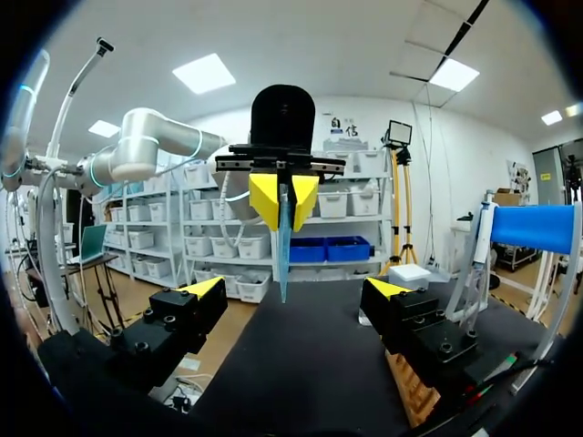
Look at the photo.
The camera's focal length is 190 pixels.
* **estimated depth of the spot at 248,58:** 5 feet
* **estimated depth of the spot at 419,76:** 5 feet
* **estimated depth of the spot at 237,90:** 7 feet
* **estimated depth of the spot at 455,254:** 7 feet
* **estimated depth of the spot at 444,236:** 7 feet
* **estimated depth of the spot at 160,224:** 7 feet
